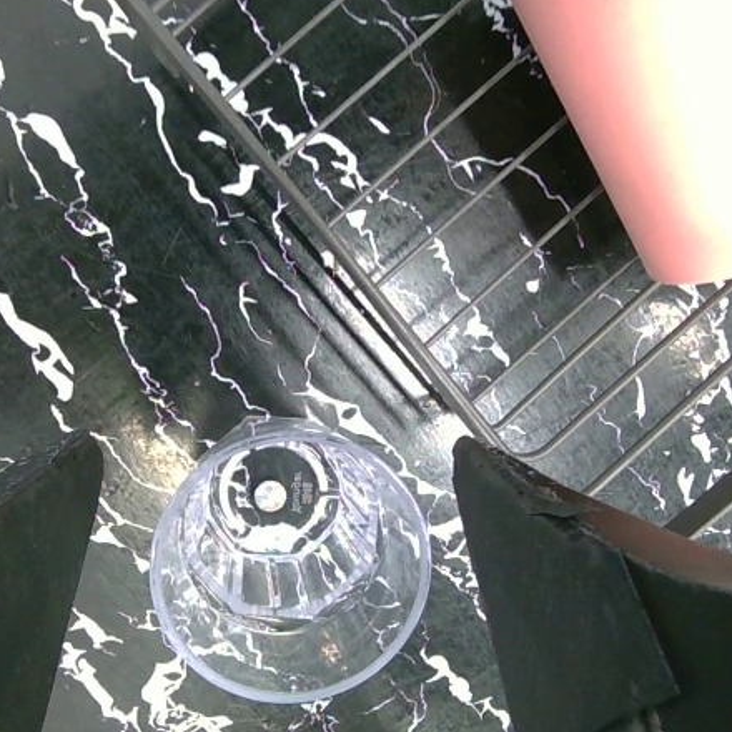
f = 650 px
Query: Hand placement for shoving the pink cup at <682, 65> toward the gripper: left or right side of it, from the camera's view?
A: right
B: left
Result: A
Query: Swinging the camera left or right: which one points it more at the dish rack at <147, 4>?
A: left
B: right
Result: A
